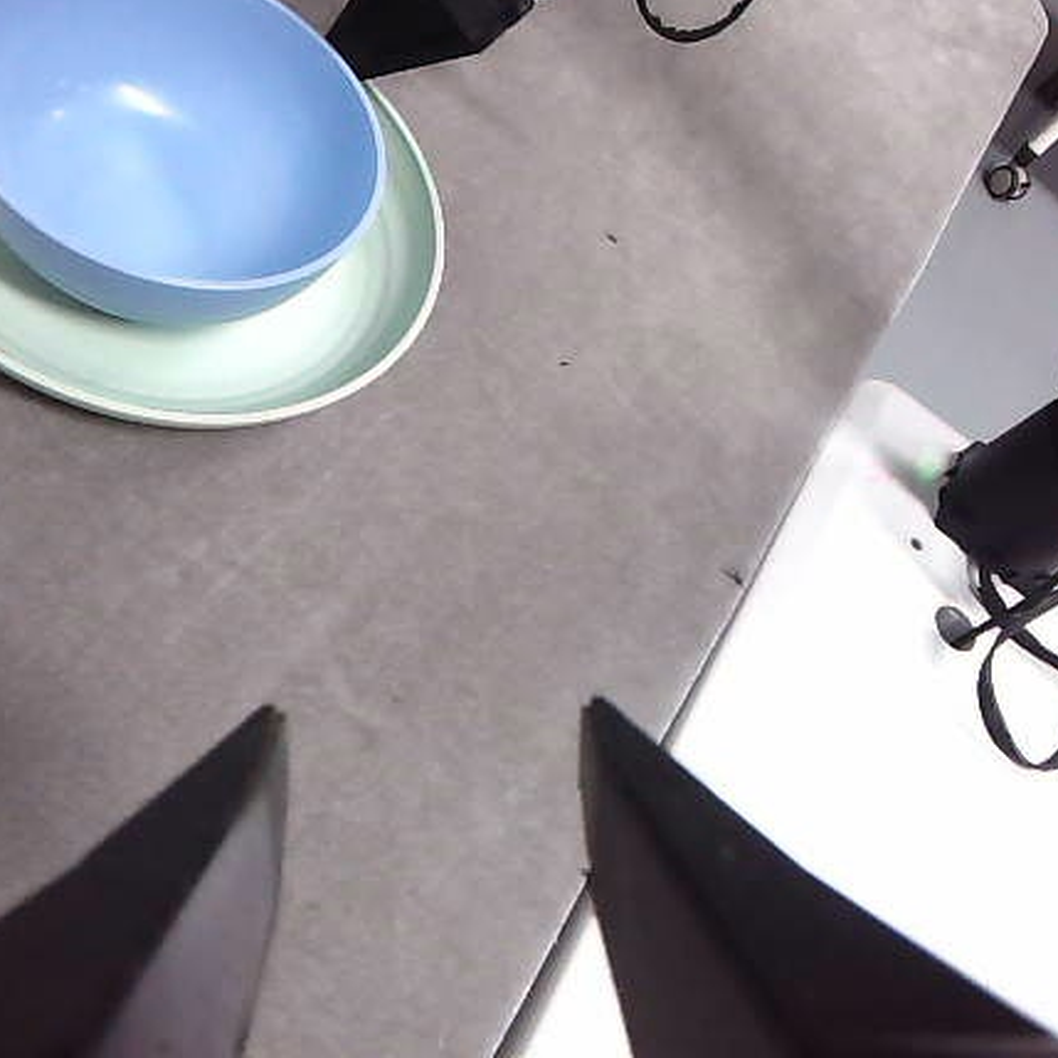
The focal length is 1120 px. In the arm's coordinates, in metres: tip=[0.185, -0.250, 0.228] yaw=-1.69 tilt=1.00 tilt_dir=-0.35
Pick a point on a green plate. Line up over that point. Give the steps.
Green plate: at (274, 366)
Where the gripper would land: (168, 1023)
Offset right in the picture: about 0.008 m
Offset up in the picture: about 0.205 m
Picture right, in the arm's axes = (cos(yaw), sin(yaw)) = (cos(-1.69), sin(-1.69)) = (-0.119, -0.993)
Picture up, in the arm's axes = (-sin(yaw), cos(yaw)) = (0.993, -0.119)
Move = offset right * picture right + offset up * picture up = 0.008 * (-0.119, -0.993) + 0.205 * (0.993, -0.119) = (0.203, -0.032) m
New position = tip + move = (0.185, -0.250) + (0.203, -0.032) = (0.388, -0.282) m
Distance to move = sqrt(0.203^2 + (-0.032)^2) = 0.206 m
Already lined up (within 0.02 m)? 0.206 >= 0.02, so no
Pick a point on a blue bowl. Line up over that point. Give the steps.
Blue bowl: at (168, 144)
Where the gripper would land: (168, 1023)
Offset right in the picture: about -0.041 m
Offset up in the picture: about 0.284 m
Picture right, in the arm's axes = (cos(yaw), sin(yaw)) = (cos(-1.69), sin(-1.69)) = (-0.119, -0.993)
Picture up, in the arm's axes = (-sin(yaw), cos(yaw)) = (0.993, -0.119)
Move = offset right * picture right + offset up * picture up = -0.041 * (-0.119, -0.993) + 0.284 * (0.993, -0.119) = (0.287, 0.007) m
New position = tip + move = (0.185, -0.250) + (0.287, 0.007) = (0.472, -0.243) m
Distance to move = sqrt(0.287^2 + 0.007^2) = 0.287 m
Already lined up (within 0.02 m)? 0.287 >= 0.02, so no
